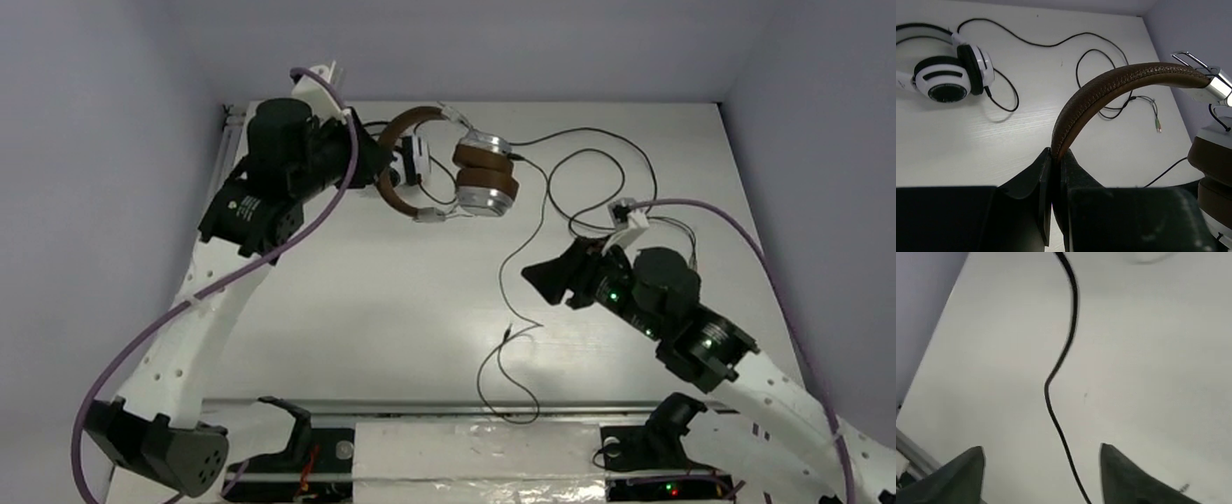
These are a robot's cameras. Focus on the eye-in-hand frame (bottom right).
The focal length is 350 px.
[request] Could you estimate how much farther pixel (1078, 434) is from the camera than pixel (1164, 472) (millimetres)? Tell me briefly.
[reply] From the viewpoint, pixel (1078, 434) is farther than pixel (1164, 472) by approximately 78 mm.
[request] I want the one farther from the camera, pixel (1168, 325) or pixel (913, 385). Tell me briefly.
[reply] Of pixel (1168, 325) and pixel (913, 385), the camera is farther from pixel (913, 385).
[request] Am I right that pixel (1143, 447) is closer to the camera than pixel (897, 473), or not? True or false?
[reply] True
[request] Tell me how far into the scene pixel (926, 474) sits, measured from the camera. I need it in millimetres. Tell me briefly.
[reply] Pixel (926, 474) has a depth from the camera of 577 mm.
